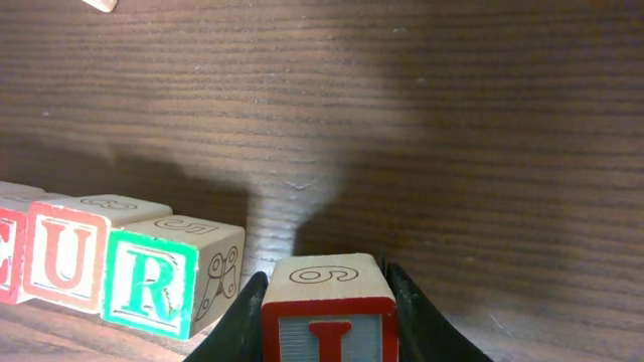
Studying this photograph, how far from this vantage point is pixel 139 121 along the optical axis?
0.411 feet

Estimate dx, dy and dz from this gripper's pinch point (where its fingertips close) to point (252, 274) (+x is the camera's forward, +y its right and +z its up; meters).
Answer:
(0.022, -0.024, 0.001)

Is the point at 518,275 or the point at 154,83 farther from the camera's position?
the point at 154,83

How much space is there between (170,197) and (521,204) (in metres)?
0.120

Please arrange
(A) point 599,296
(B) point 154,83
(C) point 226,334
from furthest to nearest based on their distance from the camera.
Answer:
(B) point 154,83 → (A) point 599,296 → (C) point 226,334

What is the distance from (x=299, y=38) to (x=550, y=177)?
9.0cm

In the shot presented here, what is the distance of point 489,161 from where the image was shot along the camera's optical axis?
0.327 ft

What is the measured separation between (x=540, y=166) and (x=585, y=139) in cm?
1.4

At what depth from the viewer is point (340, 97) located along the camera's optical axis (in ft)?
0.356

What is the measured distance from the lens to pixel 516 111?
0.320ft

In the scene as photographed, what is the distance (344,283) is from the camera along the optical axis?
3.17 inches

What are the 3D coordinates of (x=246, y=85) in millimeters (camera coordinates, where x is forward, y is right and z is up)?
(116, -26, 33)

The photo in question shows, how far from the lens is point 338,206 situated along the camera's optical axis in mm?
110

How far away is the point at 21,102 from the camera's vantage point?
13.7 cm

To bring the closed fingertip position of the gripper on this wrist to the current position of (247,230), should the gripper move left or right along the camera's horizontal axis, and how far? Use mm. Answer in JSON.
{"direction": "left", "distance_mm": 26}

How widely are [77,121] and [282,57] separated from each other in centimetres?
8.9

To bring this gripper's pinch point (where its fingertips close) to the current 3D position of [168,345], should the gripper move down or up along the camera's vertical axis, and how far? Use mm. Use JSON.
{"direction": "down", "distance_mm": 29}

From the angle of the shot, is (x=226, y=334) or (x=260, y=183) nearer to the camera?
(x=226, y=334)

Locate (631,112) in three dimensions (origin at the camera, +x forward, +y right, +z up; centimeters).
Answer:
(9.1, 8.8, 1.9)

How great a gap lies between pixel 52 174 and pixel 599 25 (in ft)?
0.658

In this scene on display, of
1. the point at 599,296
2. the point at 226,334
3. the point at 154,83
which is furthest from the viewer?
the point at 154,83

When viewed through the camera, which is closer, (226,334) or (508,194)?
(226,334)

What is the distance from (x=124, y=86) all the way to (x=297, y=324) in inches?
4.43

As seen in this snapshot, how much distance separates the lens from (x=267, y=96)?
114 mm

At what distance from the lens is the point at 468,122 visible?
0.330ft

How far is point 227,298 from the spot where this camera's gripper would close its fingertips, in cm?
3.4

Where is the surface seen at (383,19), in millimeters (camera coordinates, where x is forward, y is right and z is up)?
(105, 21, 52)
